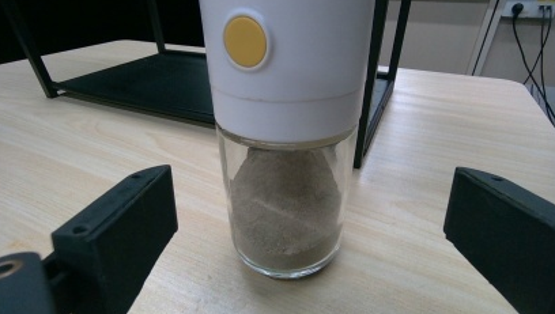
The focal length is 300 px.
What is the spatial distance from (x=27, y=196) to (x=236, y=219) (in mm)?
166

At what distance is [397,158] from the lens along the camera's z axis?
237 mm

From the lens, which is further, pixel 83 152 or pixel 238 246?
pixel 83 152

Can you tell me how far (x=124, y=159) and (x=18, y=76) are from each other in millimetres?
340

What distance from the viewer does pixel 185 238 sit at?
16.8 centimetres

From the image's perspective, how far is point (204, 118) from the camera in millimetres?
283

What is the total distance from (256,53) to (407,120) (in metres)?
0.253

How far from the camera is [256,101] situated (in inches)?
3.62

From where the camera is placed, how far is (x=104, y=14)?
115.0 cm

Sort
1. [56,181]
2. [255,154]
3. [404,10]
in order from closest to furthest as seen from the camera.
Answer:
[255,154], [56,181], [404,10]

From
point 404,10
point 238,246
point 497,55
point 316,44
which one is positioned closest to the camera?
point 316,44

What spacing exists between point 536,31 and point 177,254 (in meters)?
1.555

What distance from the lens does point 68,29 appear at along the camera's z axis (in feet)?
3.467

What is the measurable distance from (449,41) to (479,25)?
0.117 meters

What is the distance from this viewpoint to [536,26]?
1.138 meters

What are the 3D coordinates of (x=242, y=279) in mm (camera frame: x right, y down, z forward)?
(-17, 60, 145)

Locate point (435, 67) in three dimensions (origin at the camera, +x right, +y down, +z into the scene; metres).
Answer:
(0.736, -0.417, 1.357)

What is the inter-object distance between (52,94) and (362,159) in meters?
0.374

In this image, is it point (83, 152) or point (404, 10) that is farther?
point (404, 10)

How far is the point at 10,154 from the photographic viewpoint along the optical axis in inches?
9.71

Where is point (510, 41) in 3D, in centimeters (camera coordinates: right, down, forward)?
(95.5, -47.3, 119.1)

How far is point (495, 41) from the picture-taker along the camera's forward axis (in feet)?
3.972
